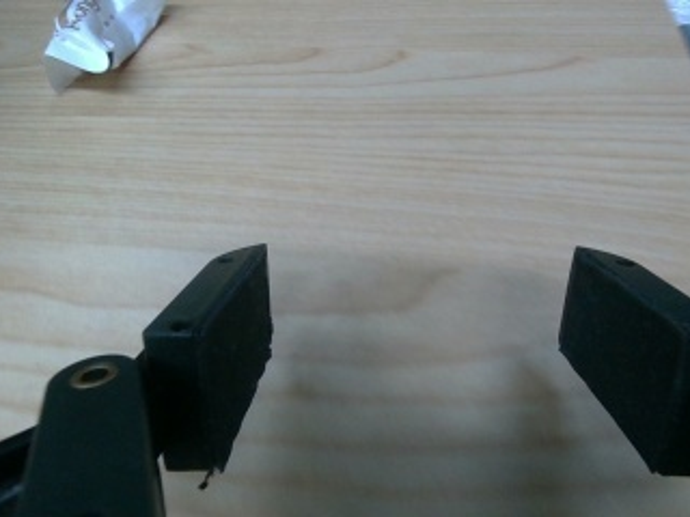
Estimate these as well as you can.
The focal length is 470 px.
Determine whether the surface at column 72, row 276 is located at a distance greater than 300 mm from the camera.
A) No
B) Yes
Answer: A
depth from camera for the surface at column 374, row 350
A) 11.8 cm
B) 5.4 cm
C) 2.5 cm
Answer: A
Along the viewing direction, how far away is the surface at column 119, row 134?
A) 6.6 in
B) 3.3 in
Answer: A
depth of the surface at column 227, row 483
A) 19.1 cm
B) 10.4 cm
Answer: B
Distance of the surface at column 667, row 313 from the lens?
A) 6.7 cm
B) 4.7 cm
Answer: A
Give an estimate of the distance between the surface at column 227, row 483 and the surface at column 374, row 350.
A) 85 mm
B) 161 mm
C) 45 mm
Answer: C
